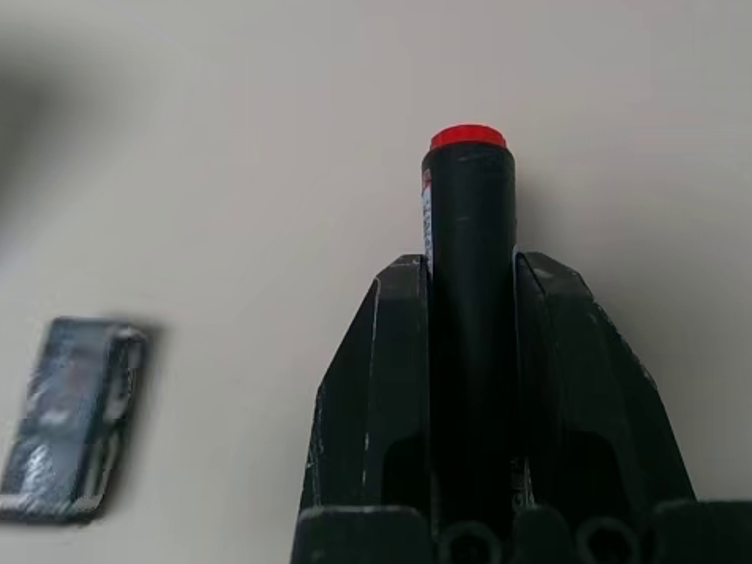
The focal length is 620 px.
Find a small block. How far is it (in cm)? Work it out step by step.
Location: (76, 417)
Edges: (43, 523), (104, 317)
Size in the image = √((104 − 43)² + (523 − 317)²) = 215 px
True size ≈ 4.4 cm
Distance from the camera = focal length × true size / size in the image = 620 × 4.4 / 215 = 12.7 cm
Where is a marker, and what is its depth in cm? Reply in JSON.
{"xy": [468, 244], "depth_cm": 11.6}
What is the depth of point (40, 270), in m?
0.156
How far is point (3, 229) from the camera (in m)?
0.158
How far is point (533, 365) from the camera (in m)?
0.099
